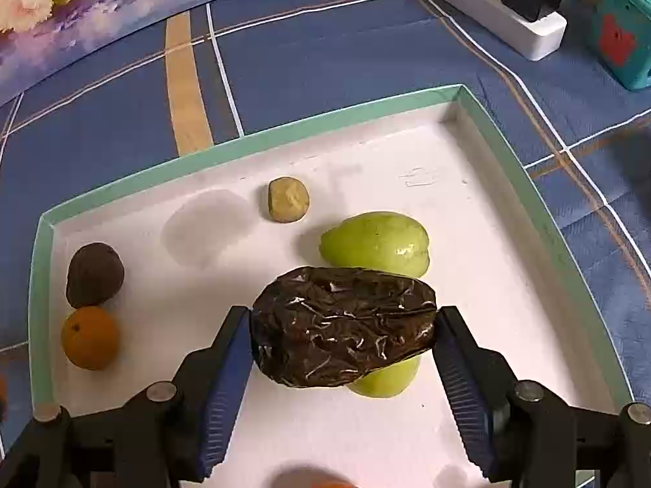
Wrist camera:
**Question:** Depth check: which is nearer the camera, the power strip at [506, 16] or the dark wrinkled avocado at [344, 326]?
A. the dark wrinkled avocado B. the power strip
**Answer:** A.

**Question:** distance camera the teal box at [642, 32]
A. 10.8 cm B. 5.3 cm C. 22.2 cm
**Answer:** C.

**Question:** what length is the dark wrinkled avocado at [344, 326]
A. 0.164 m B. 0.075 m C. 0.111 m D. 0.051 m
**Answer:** D.

